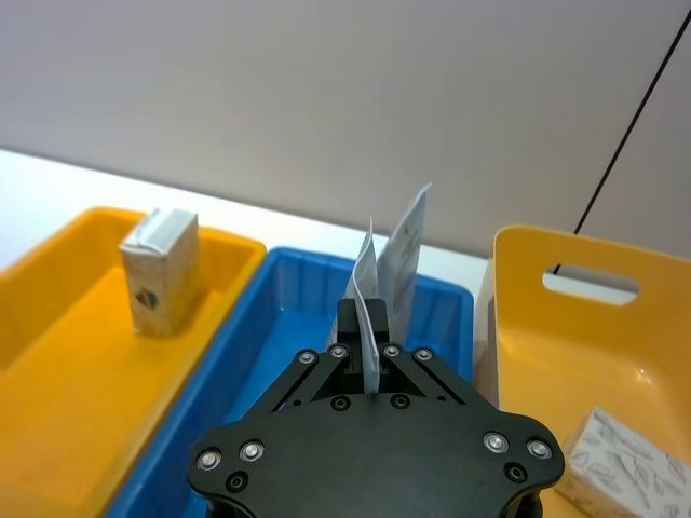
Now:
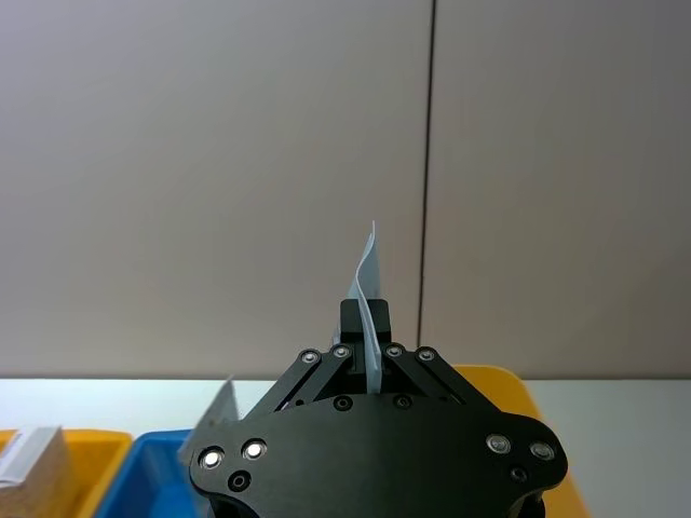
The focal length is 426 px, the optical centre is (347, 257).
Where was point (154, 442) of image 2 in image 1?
[288, 258]
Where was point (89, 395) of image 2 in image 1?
[196, 212]
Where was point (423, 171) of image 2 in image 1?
out of view
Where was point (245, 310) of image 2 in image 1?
[385, 149]
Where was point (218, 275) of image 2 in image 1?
[368, 99]
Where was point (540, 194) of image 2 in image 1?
out of view
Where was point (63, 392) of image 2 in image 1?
[169, 204]
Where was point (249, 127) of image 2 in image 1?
out of view
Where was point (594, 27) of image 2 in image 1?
out of view
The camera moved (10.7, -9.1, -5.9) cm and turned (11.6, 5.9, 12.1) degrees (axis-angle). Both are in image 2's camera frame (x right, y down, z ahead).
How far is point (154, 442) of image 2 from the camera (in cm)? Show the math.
Same point in image 1: (288, 258)
Lens distortion: small
Without the rotation = (288, 258) rotated by (-11.6, -5.9, -12.1) degrees = (252, 364)
Parallax in x = 252 − 154 = 98 px
Pixels from centre = 252 − 347 = -95 px
Depth = (focal length × move right − pixels from centre × move ahead) / parallax = (426 × 10.7 − (-95) × (-5.9)) / 98 = (4558.2 − 560.5) / 98 = 3997.7 / 98 = 40.8 cm
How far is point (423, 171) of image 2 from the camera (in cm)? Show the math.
Same point in image 1: out of view, so can't triangulate
Estimated depth ≈ 46.0 cm
